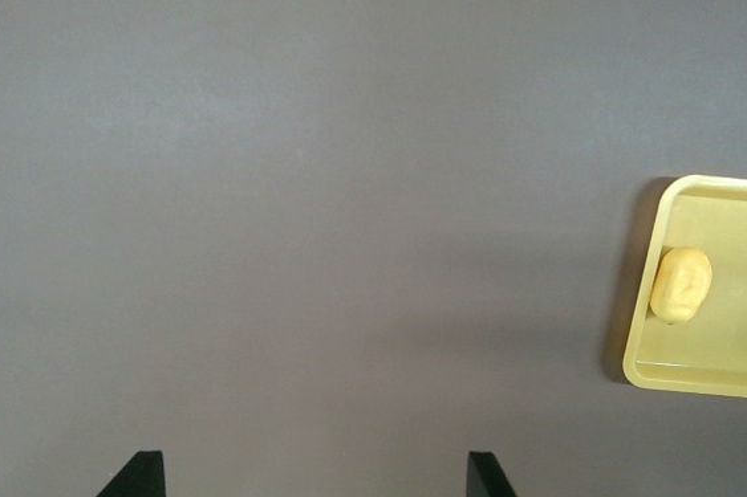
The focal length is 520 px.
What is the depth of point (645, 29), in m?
0.564
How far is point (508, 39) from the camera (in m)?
0.571
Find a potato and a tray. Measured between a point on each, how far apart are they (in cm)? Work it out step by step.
Potato: pixel (682, 284), depth ≈ 59.2 cm
Tray: pixel (705, 365), depth ≈ 65.0 cm
Difference in the image plane ≈ 12.2 cm
Depth difference = 65.0 − 59.2 = 5.8 cm
Total distance = √(difference in the image plane² + depth difference²) = √(12.2² + 5.8²) = 13.5 cm
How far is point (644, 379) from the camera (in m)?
0.641
